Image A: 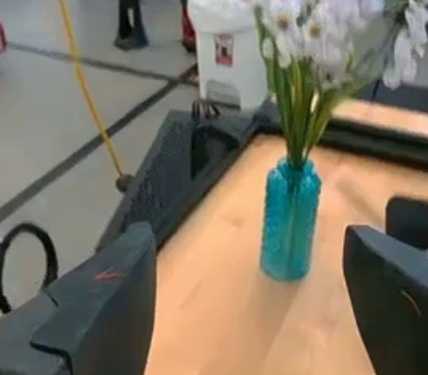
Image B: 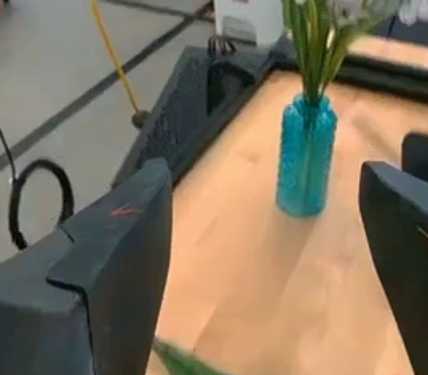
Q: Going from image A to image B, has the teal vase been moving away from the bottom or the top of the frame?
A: The bottom
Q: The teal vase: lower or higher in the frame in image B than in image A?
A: Higher
